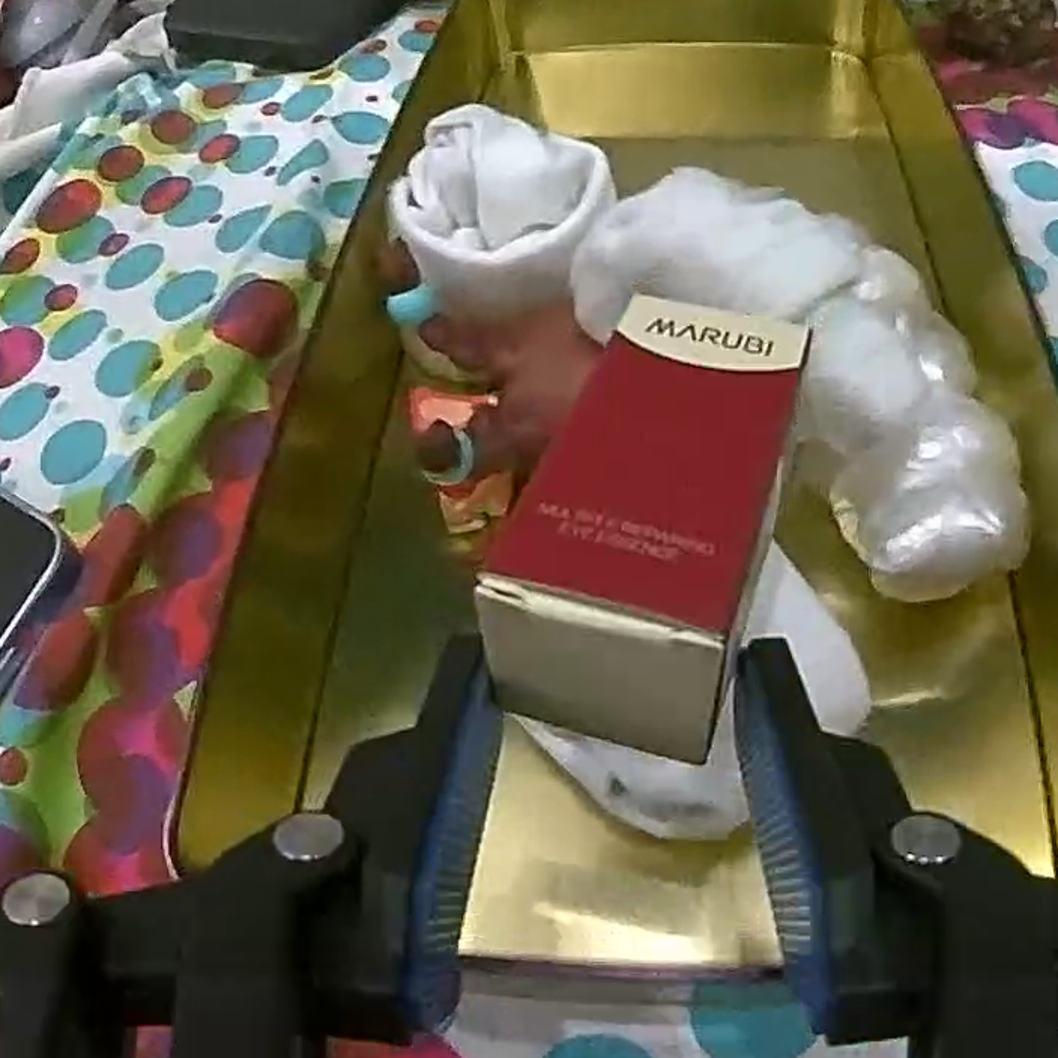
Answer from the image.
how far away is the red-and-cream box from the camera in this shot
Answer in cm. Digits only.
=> 9.8
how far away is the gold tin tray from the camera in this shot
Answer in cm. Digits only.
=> 34.2
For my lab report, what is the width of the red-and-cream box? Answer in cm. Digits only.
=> 2.8
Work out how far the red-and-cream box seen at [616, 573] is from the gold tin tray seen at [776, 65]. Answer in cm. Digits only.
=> 29.5
